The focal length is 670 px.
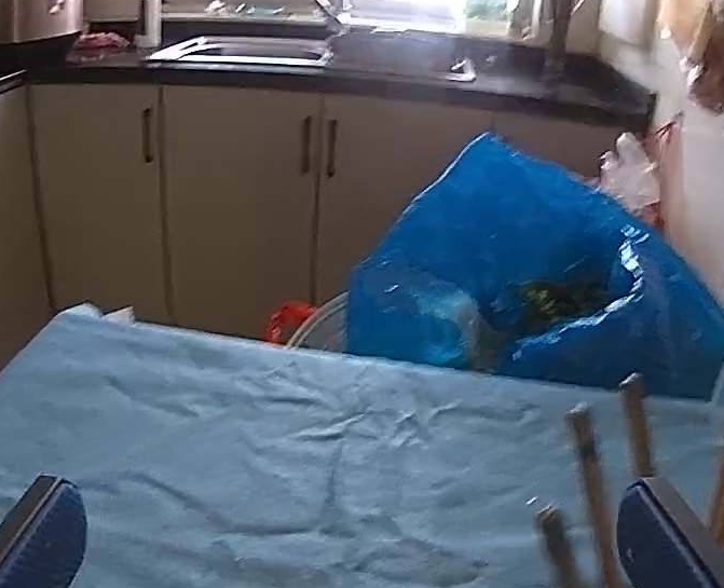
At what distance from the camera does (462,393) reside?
53.1 centimetres

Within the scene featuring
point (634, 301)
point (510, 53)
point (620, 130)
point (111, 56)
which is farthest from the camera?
point (510, 53)

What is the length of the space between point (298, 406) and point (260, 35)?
156.6 cm

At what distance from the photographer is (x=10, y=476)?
39.2cm

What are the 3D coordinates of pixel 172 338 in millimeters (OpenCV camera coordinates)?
(-165, 39, 562)

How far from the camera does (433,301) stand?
29.79 inches

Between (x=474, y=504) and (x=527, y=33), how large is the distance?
1.69 meters

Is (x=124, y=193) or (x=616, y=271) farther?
(x=124, y=193)

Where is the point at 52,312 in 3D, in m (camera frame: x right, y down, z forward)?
(-0.865, 0.051, 1.712)

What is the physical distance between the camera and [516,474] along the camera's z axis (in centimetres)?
45.3

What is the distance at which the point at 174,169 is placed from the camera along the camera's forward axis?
148.2 cm

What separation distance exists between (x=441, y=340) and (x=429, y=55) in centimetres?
97.0

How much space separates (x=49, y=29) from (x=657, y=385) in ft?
4.77

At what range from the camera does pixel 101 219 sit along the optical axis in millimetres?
1562

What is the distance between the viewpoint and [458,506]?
1.382ft

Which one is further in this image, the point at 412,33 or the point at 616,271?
the point at 412,33

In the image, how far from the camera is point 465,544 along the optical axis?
39.3cm
